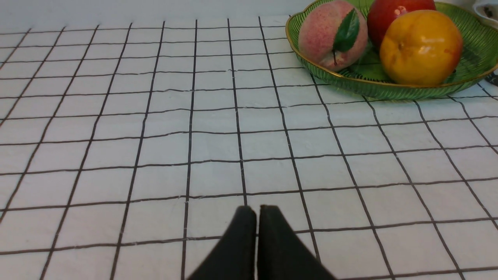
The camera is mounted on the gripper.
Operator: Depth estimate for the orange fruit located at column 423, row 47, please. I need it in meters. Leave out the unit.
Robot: 0.336
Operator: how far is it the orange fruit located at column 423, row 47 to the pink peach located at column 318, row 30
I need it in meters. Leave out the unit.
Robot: 0.104
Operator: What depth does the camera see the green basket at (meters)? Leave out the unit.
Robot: 0.411
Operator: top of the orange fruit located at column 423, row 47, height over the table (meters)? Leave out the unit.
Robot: 0.086
